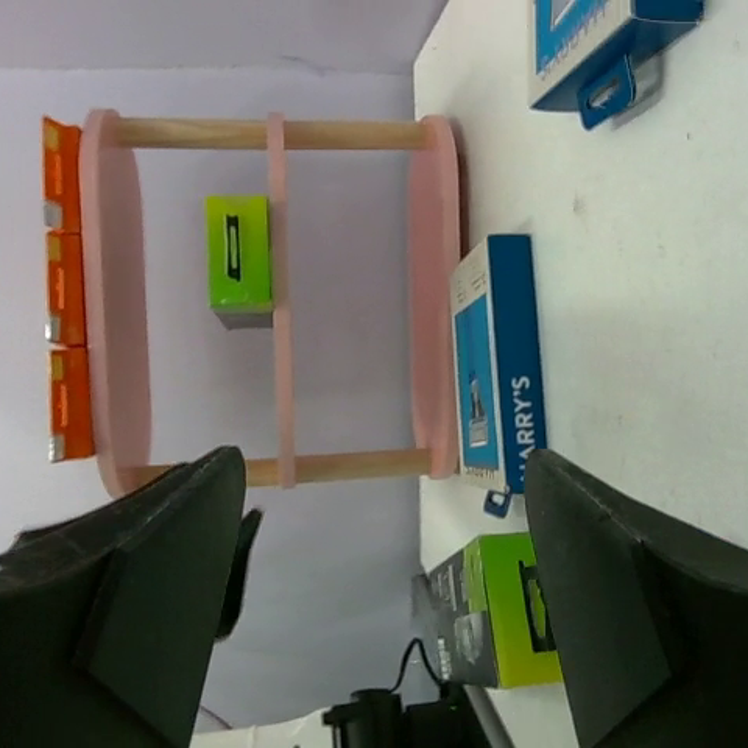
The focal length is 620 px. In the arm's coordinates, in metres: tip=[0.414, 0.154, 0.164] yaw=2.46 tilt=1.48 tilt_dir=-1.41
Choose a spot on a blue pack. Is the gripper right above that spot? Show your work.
Blue pack: pixel (591, 45)
Spot straight below the gripper: right of the image
Gap right in the image ≈ -0.148 m
Gap up in the image ≈ 0.153 m
Image right, in the arm's axes = (cos(yaw), sin(yaw)) = (cos(2.46), sin(2.46)) = (-0.777, 0.630)
Image up, in the arm's axes = (-sin(yaw), cos(yaw)) = (-0.630, -0.777)
Move = gap right × image right + gap up × image up = -0.148 × (-0.777, 0.630) + 0.153 × (-0.630, -0.777) = (0.019, -0.212) m
New position = tip + move = (0.414, 0.154) + (0.019, -0.212) = (0.433, -0.058) m
Distance to move = √(0.019² + (-0.212)²) = 0.213 m
Lined up (within 0.02 m)? 0.213 ≥ 0.02, so no
